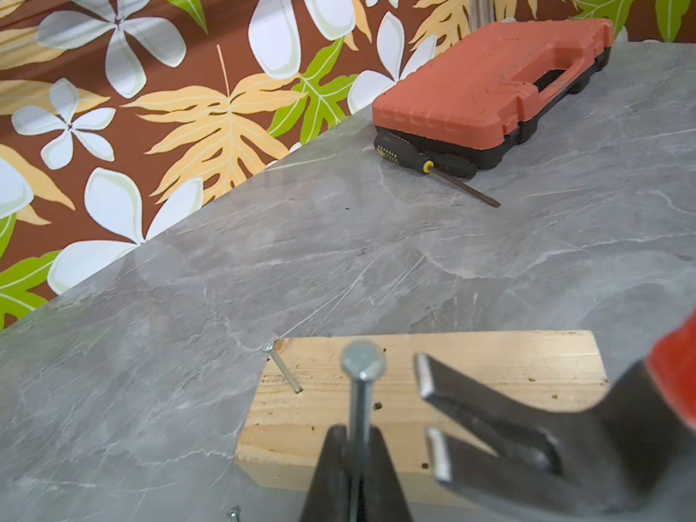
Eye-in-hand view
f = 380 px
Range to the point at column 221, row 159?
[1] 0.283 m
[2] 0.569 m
2
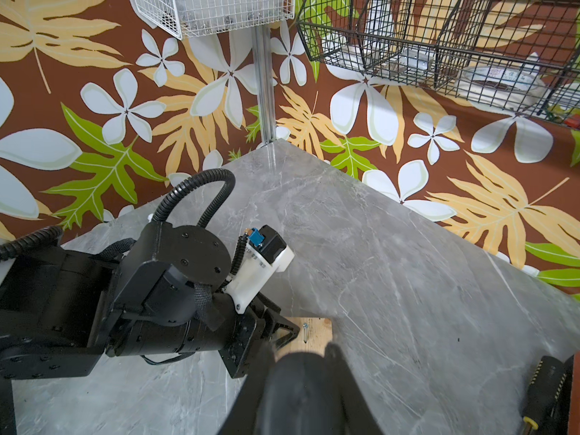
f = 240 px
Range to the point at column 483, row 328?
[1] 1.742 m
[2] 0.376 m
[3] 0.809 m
2
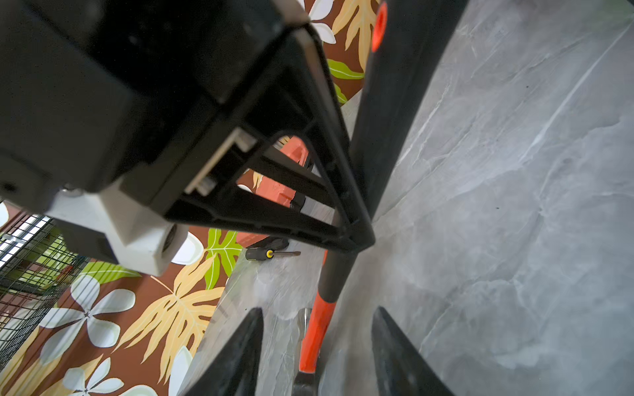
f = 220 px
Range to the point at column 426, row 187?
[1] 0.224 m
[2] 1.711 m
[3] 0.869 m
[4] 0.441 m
1
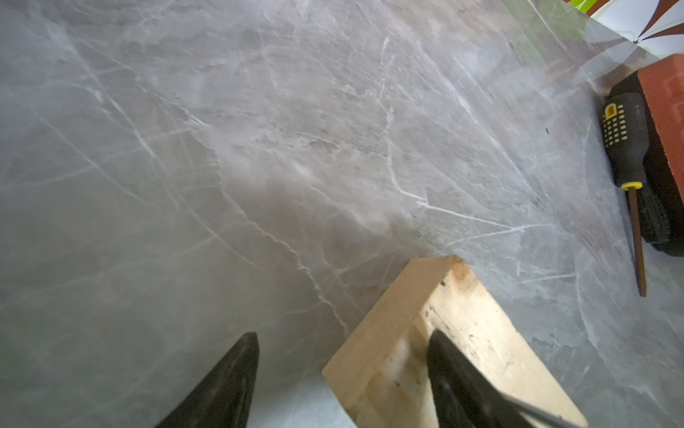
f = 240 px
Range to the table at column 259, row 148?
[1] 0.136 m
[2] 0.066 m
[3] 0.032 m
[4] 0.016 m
1
